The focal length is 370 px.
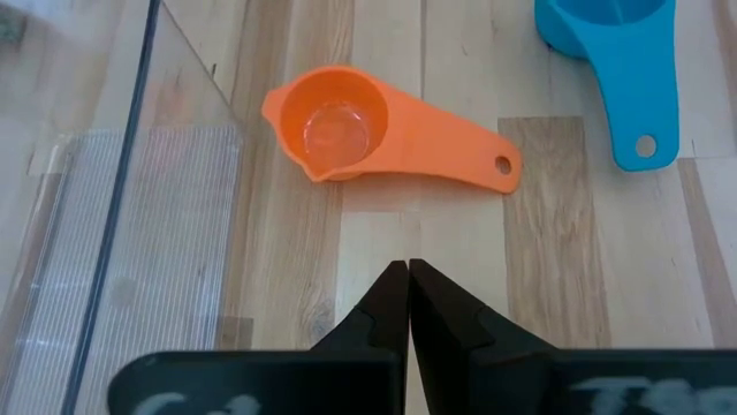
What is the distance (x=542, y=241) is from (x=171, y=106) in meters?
0.238

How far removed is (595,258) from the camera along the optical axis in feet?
0.597

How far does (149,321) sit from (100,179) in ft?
0.321

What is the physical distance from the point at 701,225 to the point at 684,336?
0.179ft

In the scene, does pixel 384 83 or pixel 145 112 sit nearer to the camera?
pixel 384 83

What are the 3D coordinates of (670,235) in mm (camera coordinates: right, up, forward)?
(146, -12, 181)

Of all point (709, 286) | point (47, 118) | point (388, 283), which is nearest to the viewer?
point (388, 283)

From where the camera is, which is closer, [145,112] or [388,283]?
[388,283]

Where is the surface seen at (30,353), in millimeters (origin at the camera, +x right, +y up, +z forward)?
(-189, -78, 205)

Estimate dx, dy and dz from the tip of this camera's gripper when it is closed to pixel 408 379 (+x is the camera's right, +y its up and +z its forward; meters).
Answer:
(0.007, -0.061, 0.067)

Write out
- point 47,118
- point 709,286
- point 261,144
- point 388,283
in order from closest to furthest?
point 388,283, point 709,286, point 261,144, point 47,118

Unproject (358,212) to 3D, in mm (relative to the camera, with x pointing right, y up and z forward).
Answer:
(-7, -1, 204)

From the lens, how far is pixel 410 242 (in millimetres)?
196

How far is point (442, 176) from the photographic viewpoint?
0.204 metres

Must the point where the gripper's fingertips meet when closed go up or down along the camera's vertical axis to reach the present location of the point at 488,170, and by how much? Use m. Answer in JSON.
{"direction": "up", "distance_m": 0.040}

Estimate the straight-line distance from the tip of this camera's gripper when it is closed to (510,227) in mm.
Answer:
103

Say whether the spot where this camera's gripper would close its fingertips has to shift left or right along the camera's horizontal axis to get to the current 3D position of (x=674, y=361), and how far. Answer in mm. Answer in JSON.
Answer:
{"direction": "right", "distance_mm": 18}

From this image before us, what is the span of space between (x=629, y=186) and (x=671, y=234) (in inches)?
1.17

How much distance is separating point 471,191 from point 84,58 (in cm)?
28.1

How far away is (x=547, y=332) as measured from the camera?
17.6cm

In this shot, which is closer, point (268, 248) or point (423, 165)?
point (423, 165)

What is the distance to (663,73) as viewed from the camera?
17.2 centimetres

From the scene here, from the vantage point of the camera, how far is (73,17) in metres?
0.274

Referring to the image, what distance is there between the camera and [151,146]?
0.233 metres

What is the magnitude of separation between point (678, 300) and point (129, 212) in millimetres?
296

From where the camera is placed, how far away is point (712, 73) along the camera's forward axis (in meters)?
0.201

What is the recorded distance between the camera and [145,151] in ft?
0.764
